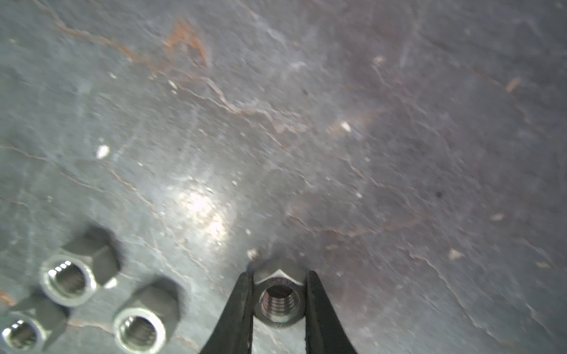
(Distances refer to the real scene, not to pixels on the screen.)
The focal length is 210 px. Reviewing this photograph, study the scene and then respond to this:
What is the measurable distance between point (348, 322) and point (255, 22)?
0.14 meters

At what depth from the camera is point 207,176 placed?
92 millimetres

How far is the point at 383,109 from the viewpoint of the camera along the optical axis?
0.286 feet

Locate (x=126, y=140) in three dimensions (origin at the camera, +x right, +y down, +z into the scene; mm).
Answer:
(-69, -15, 89)

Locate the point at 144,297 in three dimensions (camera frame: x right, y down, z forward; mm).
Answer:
(-63, 51, 93)

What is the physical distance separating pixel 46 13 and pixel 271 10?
3.61 inches

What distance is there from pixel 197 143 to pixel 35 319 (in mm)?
106

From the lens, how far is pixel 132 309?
8.9 cm

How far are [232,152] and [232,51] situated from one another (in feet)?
0.13

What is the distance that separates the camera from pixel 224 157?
9.0cm

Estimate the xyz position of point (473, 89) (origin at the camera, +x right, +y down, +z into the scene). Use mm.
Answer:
(79, -34, 86)

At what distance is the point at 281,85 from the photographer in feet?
0.28

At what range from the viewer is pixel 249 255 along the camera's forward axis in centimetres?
9.8

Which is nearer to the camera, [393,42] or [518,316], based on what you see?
[393,42]

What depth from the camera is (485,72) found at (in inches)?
3.35

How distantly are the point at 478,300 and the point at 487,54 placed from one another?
105mm

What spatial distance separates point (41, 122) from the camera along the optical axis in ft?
0.28

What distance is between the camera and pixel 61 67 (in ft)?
0.27

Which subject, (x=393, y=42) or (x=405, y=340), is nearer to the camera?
(x=393, y=42)

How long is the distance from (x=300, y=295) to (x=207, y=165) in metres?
0.06
